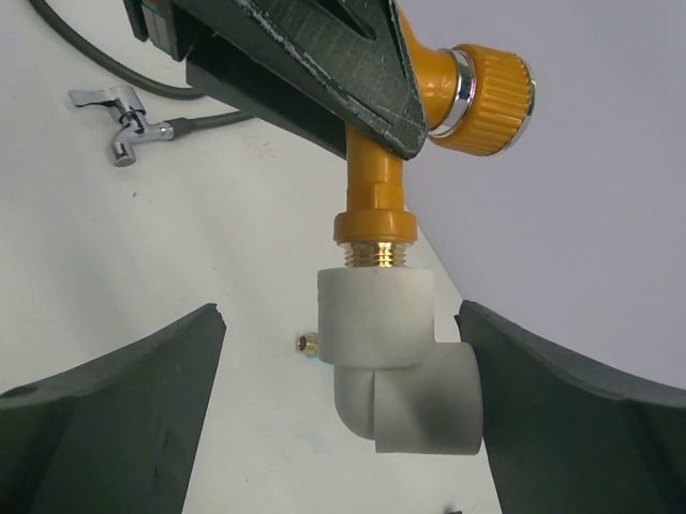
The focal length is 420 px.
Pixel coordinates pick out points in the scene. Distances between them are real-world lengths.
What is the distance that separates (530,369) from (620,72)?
0.554 m

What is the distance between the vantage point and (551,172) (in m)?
0.574

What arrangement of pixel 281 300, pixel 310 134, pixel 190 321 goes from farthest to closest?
pixel 281 300 → pixel 310 134 → pixel 190 321

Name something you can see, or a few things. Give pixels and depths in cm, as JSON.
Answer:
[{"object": "white elbow fitting", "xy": [402, 364], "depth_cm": 11.4}, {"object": "silver fitting", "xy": [123, 126], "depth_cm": 42.8}]

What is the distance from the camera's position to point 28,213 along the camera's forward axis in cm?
34.5

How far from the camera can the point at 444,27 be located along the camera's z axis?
591 mm

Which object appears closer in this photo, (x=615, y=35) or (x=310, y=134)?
(x=310, y=134)

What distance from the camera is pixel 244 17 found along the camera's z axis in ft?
0.334

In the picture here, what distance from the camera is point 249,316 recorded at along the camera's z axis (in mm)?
439

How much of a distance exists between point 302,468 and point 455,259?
42.7cm

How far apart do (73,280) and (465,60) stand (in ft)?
1.141

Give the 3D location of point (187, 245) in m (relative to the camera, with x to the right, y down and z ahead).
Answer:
(-0.161, -0.017, 0.427)

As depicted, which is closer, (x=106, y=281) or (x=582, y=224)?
(x=106, y=281)

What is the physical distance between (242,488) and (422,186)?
51.3 centimetres

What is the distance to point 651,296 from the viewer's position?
553 millimetres

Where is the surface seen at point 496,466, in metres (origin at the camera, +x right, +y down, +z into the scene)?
(0.042, 0.056, 0.113)

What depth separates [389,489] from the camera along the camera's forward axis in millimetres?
463

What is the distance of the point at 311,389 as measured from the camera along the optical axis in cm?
45.2
